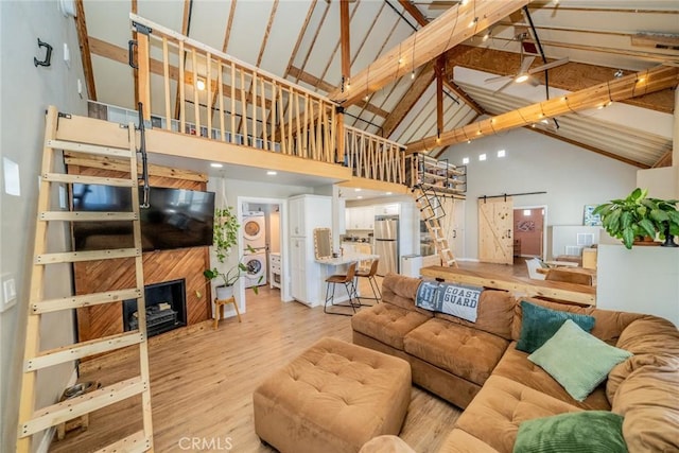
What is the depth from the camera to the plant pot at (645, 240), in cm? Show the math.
Edge pixels: (634, 243), (659, 243)
Actual size parallel to the image plane ≈ 19.2 cm
Apparent size = 659 − 634 = 25 px
Focal length ≈ 250 px
Depth = focal length × actual size / apparent size = 250 × 19.2 / 25 = 192.0 cm
